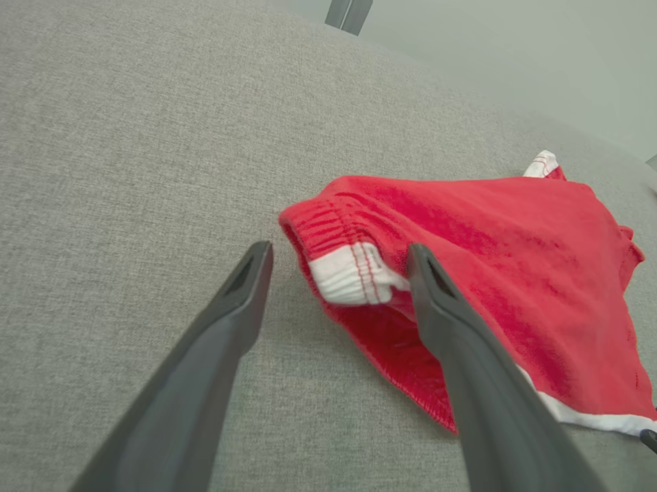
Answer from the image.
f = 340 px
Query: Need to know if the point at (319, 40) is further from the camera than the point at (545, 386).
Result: yes
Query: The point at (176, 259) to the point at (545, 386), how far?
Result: 20.3 centimeters
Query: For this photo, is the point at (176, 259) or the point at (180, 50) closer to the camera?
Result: the point at (176, 259)
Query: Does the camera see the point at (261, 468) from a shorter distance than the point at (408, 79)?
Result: yes
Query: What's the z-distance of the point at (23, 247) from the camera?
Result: 14.3 centimeters
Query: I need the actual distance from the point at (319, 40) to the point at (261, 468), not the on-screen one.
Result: 35.2 centimeters
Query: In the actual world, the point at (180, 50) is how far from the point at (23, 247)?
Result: 17.9 centimeters
